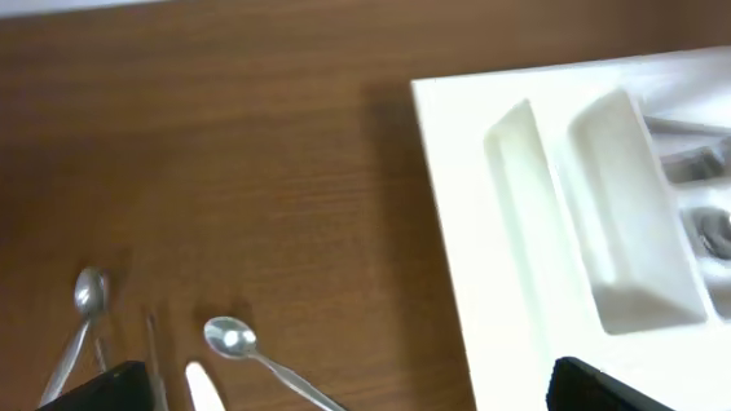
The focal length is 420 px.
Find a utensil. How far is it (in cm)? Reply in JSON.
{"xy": [91, 286], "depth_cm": 32.8}
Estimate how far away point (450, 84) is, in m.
0.341
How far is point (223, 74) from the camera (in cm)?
40.2
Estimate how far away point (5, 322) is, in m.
0.334
